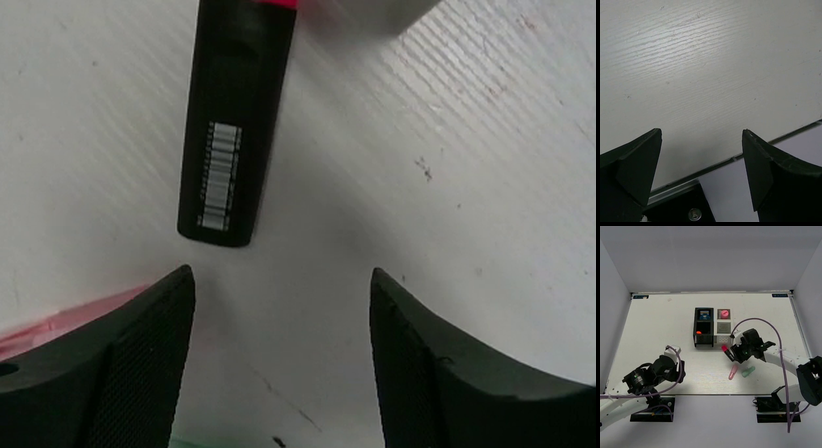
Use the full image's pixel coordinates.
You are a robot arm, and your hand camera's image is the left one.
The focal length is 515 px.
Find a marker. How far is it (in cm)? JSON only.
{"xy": [239, 124], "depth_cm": 14.9}
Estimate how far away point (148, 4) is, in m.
0.154
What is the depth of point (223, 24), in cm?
14.0
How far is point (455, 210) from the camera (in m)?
0.165
